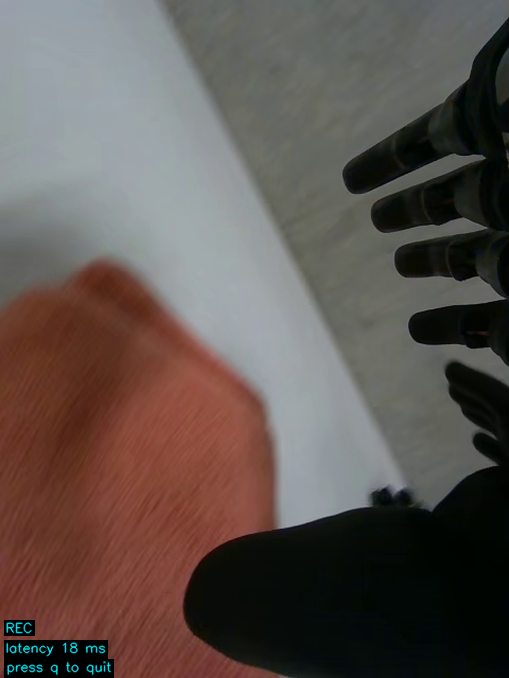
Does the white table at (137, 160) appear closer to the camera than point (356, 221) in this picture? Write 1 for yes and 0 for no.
1
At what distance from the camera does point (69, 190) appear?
262 mm.
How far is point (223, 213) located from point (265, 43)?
261 mm.
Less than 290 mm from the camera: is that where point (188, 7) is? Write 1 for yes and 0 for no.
0
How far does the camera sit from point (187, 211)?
401 mm.
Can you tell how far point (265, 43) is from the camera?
551 mm.
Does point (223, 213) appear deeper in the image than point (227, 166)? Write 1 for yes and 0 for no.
0
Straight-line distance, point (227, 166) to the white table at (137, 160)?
237 mm.
